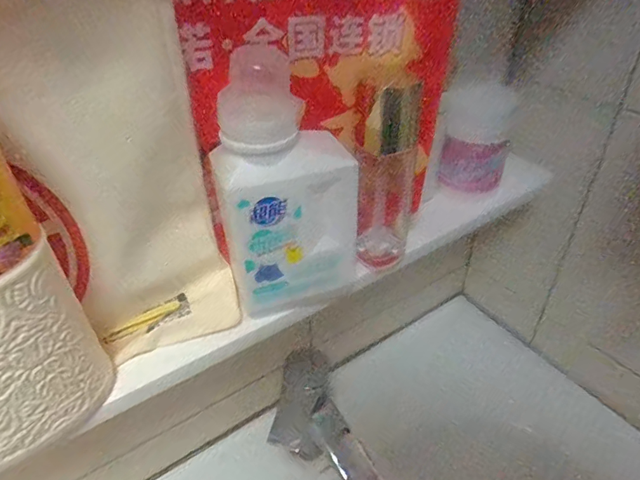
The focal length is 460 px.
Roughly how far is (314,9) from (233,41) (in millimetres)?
55

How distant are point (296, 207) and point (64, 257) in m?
0.15

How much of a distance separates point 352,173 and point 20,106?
0.616 feet

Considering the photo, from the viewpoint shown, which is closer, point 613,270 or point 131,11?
point 131,11

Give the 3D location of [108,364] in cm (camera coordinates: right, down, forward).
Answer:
(-13.9, 8.2, 30.0)

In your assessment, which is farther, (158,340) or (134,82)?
(158,340)

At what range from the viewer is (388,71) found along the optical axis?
322 mm

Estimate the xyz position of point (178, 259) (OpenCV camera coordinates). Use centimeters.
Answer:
(-10.3, 1.4, 33.3)

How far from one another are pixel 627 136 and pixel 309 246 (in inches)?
10.08

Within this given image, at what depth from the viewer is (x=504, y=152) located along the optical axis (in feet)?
1.45

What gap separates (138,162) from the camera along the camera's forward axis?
0.28 meters

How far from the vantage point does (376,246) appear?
0.39 meters

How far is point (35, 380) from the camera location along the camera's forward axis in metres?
0.24

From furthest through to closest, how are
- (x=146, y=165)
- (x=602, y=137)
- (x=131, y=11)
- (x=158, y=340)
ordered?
(x=602, y=137) → (x=158, y=340) → (x=146, y=165) → (x=131, y=11)

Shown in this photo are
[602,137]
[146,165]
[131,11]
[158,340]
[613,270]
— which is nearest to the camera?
[131,11]

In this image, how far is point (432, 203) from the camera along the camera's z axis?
488 millimetres

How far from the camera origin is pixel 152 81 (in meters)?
0.26

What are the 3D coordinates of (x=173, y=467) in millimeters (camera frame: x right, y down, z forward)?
(-182, 281, 564)

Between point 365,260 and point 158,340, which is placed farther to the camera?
point 365,260

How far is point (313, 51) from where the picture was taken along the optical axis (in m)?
0.31

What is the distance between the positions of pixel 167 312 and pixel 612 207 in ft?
1.38

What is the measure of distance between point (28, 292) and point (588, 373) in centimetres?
66.3

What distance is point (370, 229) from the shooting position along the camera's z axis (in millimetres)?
382
